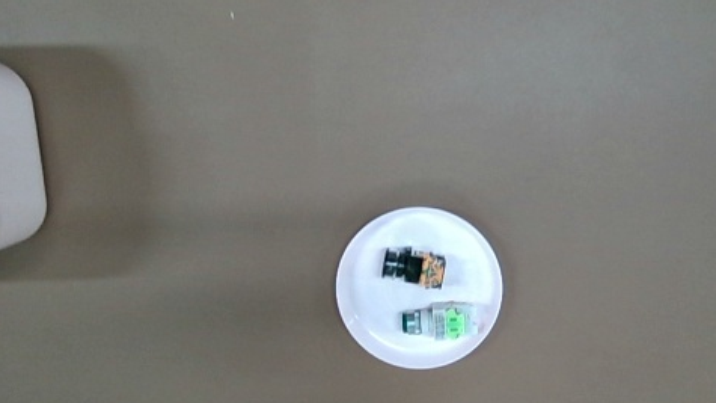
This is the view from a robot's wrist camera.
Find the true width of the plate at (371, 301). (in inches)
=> ~7.3 in
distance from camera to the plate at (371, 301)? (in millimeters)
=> ~660 mm
